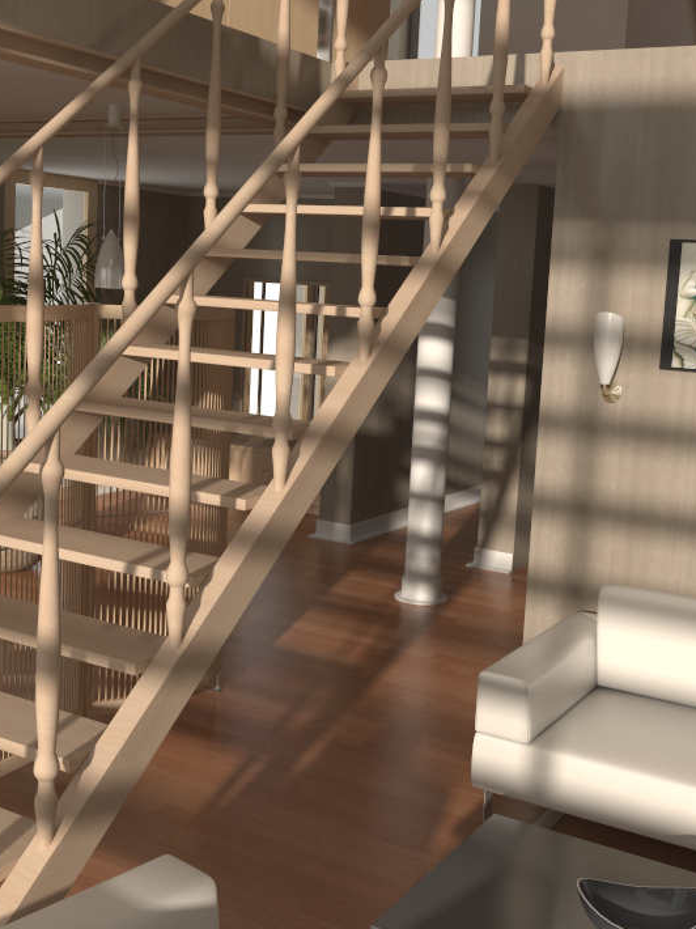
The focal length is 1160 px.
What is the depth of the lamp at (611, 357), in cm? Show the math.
Edge pixels: (610, 312), (606, 401)
Actual size ~ 34.3 cm
Size in the image = sqrt((610 - 606)**2 + (401 - 312)**2) = 89 px
Depth = focal length * actual size / size in the image = 1160 * 34.3 / 89 = 447.1 cm
